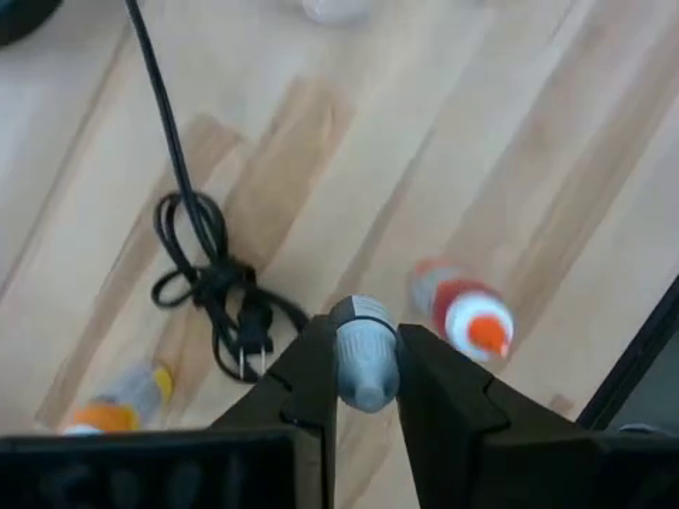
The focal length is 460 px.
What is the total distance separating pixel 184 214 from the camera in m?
0.288

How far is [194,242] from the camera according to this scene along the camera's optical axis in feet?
0.955

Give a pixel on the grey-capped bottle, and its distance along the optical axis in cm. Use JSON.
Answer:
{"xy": [364, 371], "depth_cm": 9.2}

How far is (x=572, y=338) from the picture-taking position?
1.041 feet

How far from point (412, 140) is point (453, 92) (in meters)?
0.038

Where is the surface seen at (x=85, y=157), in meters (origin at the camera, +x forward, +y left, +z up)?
(0.285, 0.161, 0.061)

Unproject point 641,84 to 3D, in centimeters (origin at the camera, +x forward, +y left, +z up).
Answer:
(28.8, -18.8, 10.6)

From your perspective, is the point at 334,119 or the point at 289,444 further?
the point at 334,119

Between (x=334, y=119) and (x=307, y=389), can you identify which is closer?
(x=307, y=389)

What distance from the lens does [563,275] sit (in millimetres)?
311

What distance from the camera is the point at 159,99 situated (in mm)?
275

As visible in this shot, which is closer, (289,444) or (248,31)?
(289,444)

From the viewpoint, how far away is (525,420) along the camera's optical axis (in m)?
0.061

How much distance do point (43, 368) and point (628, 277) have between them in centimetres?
40.2

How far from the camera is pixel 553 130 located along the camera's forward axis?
292 mm

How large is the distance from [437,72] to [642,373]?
246 mm

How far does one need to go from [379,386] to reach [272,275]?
8.53 inches

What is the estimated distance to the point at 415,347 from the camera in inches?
3.44
